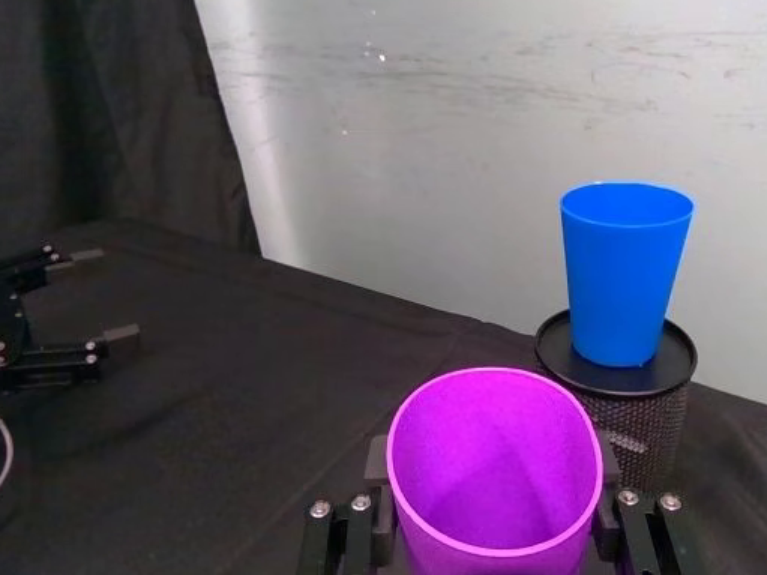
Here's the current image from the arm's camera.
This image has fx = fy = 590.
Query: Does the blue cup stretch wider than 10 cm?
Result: No.
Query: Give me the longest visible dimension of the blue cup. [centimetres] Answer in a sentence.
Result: The true length of the blue cup, not its pixel size, is 9.6 cm.
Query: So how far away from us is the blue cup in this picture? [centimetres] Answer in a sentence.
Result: The z-distance from the camera to the blue cup is 26.1 cm.
